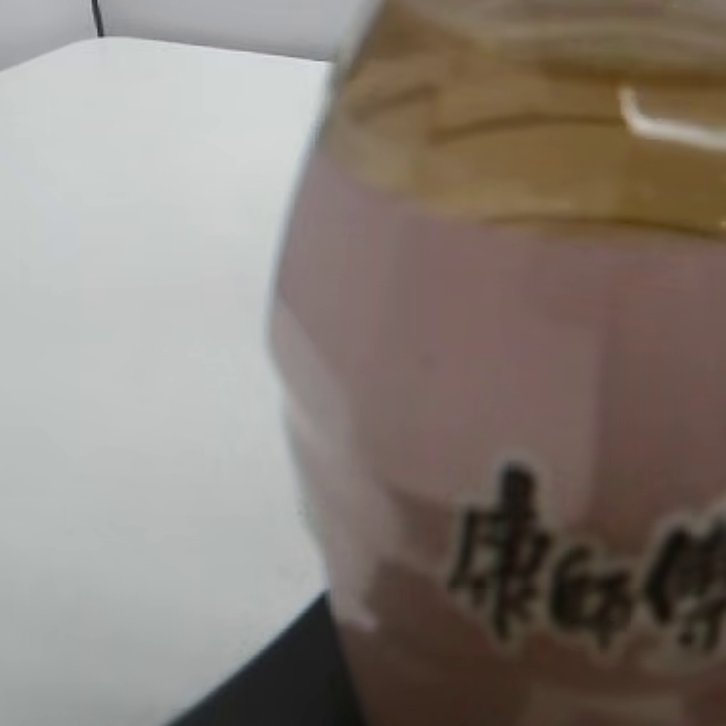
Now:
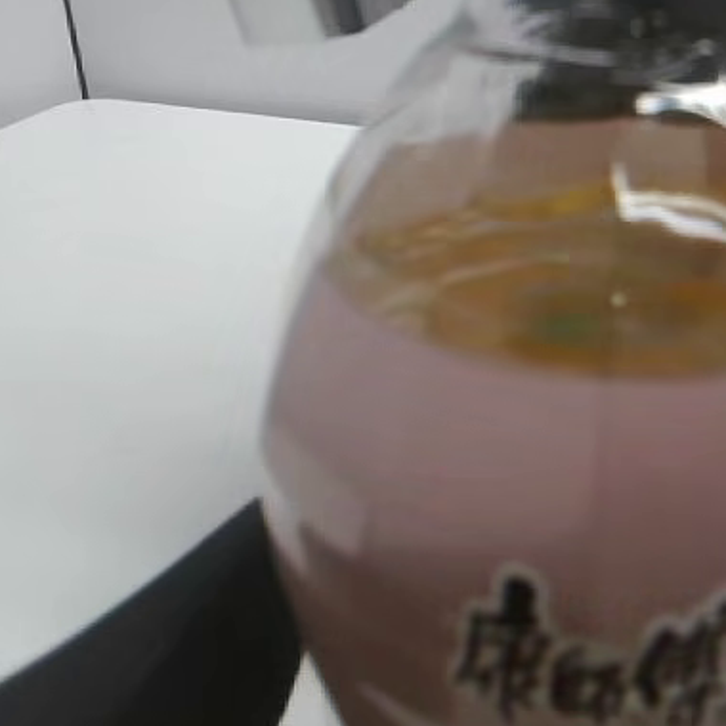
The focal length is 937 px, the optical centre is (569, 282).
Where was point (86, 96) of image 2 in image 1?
[102, 34]
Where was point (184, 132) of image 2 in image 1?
[200, 73]
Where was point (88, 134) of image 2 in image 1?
[104, 73]
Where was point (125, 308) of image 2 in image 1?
[140, 246]
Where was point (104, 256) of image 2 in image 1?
[119, 194]
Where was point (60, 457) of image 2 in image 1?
[75, 391]
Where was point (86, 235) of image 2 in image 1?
[102, 173]
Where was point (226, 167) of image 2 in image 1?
[242, 108]
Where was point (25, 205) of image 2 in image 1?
[41, 142]
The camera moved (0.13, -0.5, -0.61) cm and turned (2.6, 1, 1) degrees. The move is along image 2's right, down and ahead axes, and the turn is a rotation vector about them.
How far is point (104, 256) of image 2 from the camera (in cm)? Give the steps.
Same point in image 1: (119, 194)
Lens distortion: small
With the camera's turn undone = (119, 194) rotated by (-2.6, -1, -1) degrees = (99, 244)
Disparity in y = 244 - 256 = -12 px
Pixels from centre = 244 - 282 = -38 px
Depth = (focal length * move down - pixels from centre * move ahead) / disparity = (937 * (-0.5) - (-38) * (-0.61)) / (-12) = (-468.5 - 23.18) / (-12) = -491.68 / (-12) = 41.0 cm
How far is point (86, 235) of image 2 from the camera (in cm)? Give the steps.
Same point in image 1: (102, 173)
Lens distortion: small
With the camera's turn undone = (102, 173) rotated by (-2.6, -1, -1) degrees = (82, 223)
Disparity in y = 223 - 235 = -12 px
Pixels from centre = 223 - 282 = -59 px
Depth = (focal length * move down - pixels from centre * move ahead) / disparity = (937 * (-0.5) - (-59) * (-0.61)) / (-12) = (-468.5 - 35.99) / (-12) = -504.49 / (-12) = 42.0 cm
